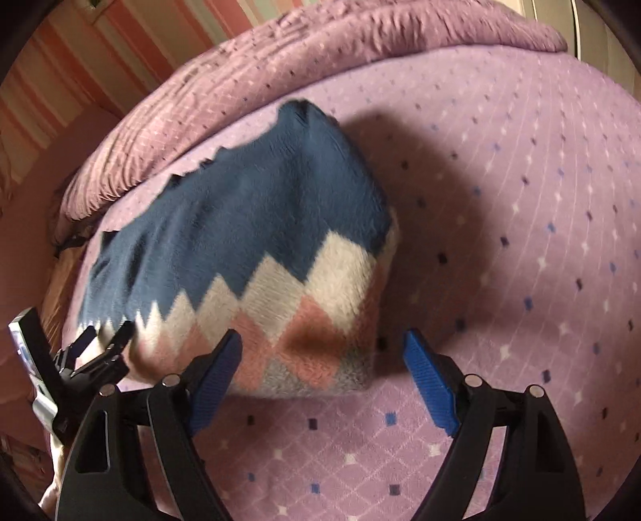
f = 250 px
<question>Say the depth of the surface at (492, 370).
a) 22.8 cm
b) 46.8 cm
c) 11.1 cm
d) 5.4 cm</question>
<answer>c</answer>
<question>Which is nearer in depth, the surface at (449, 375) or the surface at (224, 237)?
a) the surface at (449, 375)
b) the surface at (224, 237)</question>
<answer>a</answer>
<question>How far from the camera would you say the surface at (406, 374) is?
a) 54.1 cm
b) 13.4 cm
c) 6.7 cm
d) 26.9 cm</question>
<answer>b</answer>
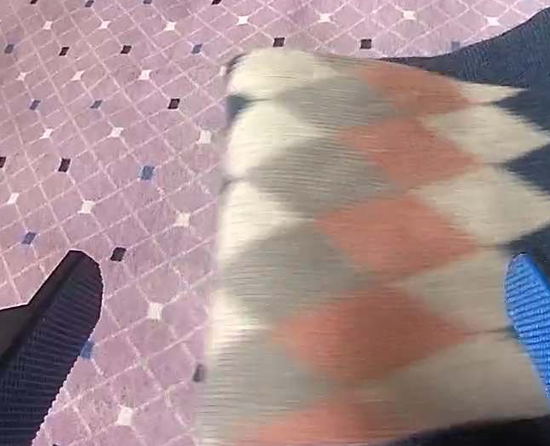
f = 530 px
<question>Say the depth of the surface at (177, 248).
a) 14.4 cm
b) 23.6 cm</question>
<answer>b</answer>
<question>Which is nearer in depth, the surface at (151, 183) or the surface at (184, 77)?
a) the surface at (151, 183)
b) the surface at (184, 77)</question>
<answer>a</answer>
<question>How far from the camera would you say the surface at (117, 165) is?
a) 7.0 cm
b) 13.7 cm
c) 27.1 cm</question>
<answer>c</answer>
